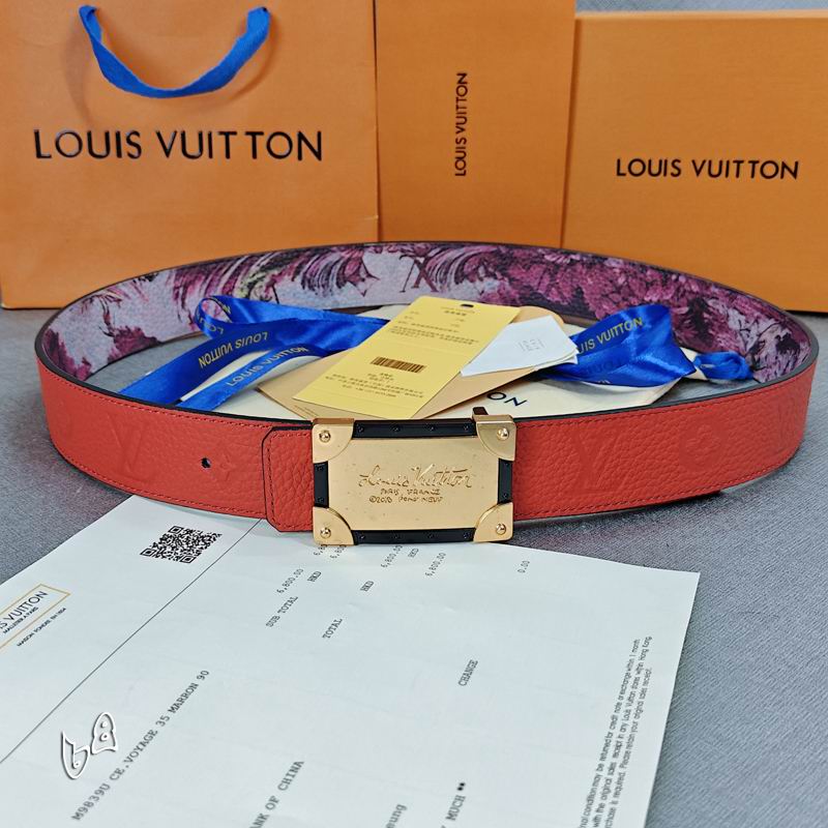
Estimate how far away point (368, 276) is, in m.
0.471
